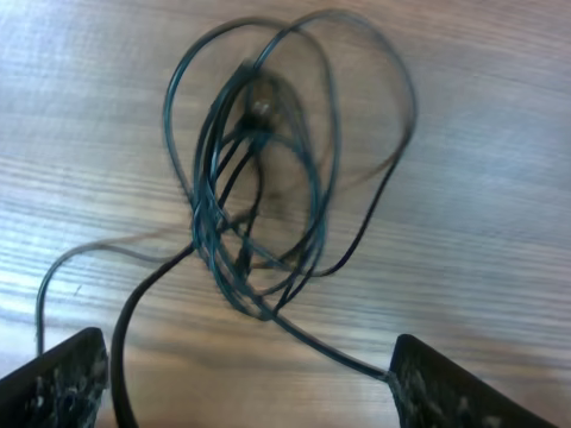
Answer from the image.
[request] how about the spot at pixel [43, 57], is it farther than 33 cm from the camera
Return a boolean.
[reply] False
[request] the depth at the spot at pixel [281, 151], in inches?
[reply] I'd say 10.2 in.
